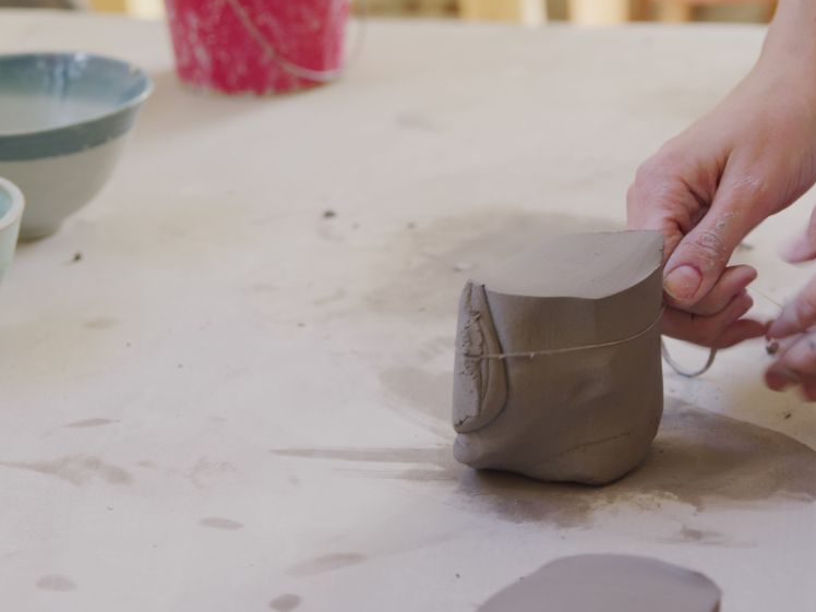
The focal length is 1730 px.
The picture puts the clay block at (x=562, y=359) at a depth of 28 inches.
Pixel (x=709, y=326) lies at roughly 32 inches from the camera.
The picture puts pixel (x=721, y=417) at a depth of 31 inches.
From pixel (x=196, y=347) to the clay block at (x=562, y=359) it is 9 inches.
The estimated depth of pixel (x=196, y=347) from the camera is 33 inches.
